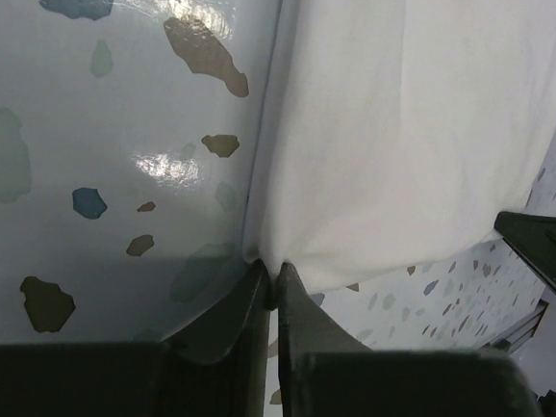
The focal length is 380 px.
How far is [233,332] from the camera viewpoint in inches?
3.19

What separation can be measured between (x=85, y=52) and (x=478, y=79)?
18.8 centimetres

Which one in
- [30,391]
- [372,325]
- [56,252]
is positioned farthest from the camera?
[372,325]

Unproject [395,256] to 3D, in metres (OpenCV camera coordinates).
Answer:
(0.064, 0.026, 0.202)

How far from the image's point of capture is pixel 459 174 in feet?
0.718

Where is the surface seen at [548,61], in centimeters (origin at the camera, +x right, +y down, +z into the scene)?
(17.9, -9.7, 23.7)

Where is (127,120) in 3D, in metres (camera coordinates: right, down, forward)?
(-0.039, -0.023, 0.100)

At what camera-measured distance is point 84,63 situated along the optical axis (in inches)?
3.50

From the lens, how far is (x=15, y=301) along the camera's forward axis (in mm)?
99

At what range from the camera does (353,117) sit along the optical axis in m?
0.142

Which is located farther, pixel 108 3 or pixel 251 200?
pixel 251 200

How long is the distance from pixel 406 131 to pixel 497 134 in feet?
0.344

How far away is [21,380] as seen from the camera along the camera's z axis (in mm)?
33

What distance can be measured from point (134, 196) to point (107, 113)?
24mm

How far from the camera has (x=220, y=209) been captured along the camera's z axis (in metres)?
0.129

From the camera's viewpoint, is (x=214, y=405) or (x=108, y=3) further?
(x=108, y=3)

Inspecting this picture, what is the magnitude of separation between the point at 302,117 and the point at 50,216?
0.258 ft

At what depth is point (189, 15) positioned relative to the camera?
0.325ft

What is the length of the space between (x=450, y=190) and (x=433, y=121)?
5.4 centimetres

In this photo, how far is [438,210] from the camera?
0.714 ft

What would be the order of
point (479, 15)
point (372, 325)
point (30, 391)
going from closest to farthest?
1. point (30, 391)
2. point (479, 15)
3. point (372, 325)

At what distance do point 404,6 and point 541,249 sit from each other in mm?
220
